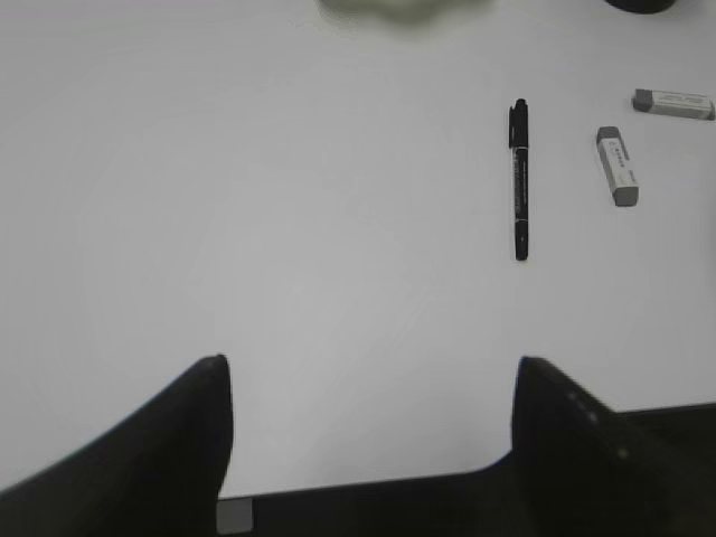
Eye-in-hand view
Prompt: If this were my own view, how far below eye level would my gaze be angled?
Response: 64 deg

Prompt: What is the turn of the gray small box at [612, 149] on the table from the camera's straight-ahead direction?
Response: 4 deg

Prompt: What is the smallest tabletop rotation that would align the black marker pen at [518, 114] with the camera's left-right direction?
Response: 83 deg

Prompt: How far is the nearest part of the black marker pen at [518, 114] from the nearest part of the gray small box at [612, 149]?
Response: 5.1 cm

